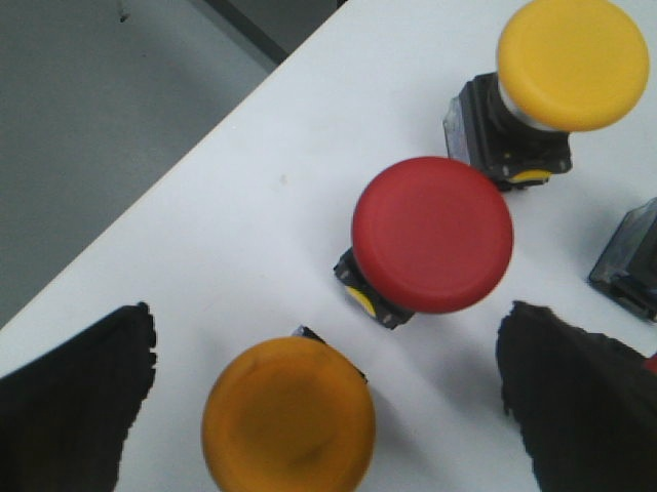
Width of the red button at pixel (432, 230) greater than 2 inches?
No

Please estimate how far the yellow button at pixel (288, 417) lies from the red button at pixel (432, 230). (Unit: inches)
2.1

